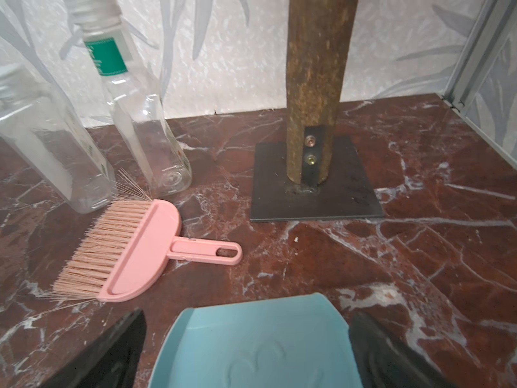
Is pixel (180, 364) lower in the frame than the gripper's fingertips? Yes.
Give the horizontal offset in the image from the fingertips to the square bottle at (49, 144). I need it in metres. Left by 0.223 m.
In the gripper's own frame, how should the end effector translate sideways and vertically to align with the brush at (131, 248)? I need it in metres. Left by 0.131 m, down by 0.072 m.
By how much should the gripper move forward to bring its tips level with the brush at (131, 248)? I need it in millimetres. 132 mm.
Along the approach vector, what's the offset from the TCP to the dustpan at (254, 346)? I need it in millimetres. 42 mm.
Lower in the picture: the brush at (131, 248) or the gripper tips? The gripper tips.
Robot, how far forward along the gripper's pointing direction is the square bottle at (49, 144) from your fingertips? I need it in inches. 7.0 in.
